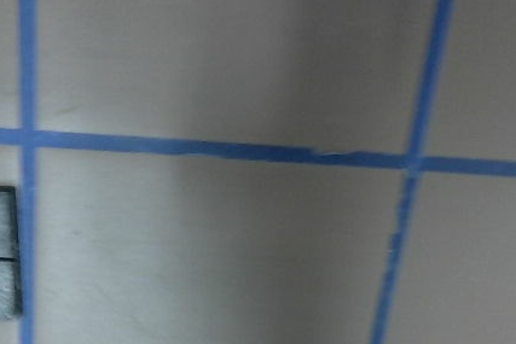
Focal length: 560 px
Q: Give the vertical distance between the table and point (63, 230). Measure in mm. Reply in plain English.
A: Relative to the table, the height of point (63, 230) is 0 millimetres.
